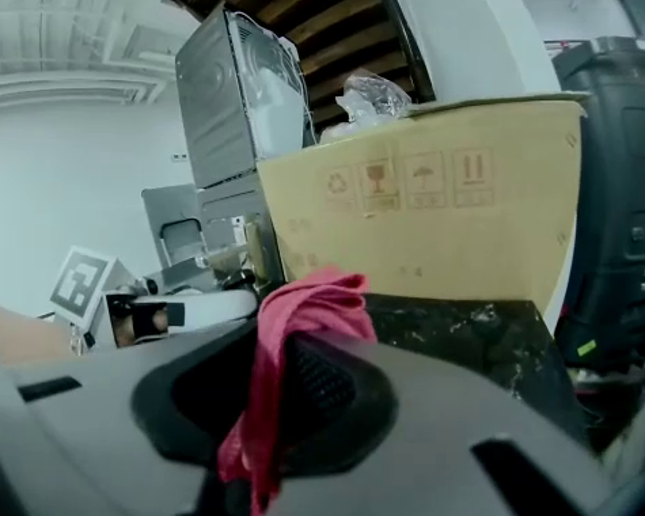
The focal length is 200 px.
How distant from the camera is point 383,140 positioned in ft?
0.785

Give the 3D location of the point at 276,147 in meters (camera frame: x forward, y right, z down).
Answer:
(0.706, -0.167, -0.428)

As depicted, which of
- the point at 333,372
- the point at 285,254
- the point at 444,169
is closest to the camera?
the point at 333,372

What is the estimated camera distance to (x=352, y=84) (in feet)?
1.144

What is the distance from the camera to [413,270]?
0.319m

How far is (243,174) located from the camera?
2.396ft

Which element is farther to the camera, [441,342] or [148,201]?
[148,201]

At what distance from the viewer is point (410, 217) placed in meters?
0.280

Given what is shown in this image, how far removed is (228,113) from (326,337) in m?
0.897

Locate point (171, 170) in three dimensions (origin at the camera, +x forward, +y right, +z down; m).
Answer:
(1.809, -1.719, -0.988)

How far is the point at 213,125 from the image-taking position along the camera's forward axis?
2.269 feet

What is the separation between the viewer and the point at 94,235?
117.3 centimetres

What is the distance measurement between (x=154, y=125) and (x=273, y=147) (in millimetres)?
2182

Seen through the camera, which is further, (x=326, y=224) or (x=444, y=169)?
(x=326, y=224)

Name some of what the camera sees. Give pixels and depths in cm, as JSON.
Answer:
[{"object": "cloth", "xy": [310, 308], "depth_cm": 10.7}]

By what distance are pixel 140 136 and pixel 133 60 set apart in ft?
2.826

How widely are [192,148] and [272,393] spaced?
112.6cm

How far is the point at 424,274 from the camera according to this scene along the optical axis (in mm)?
314
